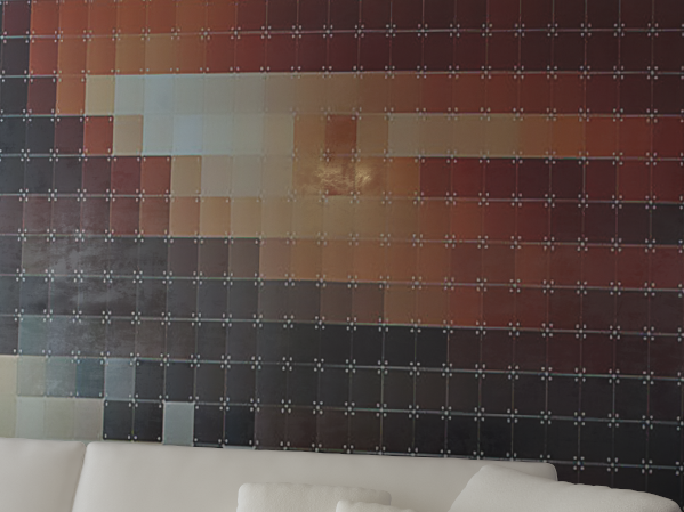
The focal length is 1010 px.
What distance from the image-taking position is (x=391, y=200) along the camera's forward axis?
11.4ft

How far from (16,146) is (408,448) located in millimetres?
1744

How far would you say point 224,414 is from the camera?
3.46 m

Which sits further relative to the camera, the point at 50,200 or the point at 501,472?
the point at 50,200

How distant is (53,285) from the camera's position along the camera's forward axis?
3526mm

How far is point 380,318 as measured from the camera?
3.45m

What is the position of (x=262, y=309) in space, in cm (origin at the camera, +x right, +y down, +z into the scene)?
(-28, 18, 348)

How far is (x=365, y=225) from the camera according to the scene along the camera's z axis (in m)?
3.47

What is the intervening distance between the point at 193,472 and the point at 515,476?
2.79ft

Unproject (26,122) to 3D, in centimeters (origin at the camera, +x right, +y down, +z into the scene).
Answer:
(-113, -48, 357)

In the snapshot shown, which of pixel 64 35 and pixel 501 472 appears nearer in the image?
pixel 501 472

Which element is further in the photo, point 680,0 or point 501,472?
point 680,0

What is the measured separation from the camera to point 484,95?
3.47 m

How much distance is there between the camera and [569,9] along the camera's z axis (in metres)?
3.47

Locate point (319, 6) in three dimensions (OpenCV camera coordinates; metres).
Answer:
(-0.08, -0.87, 3.53)

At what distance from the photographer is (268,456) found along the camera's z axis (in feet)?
9.14

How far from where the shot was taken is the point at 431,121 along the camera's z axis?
348 cm

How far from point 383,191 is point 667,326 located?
3.36 feet

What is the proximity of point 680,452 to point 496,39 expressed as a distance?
1485 millimetres

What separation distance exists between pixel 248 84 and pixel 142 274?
76 cm

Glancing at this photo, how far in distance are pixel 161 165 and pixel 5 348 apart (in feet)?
2.82
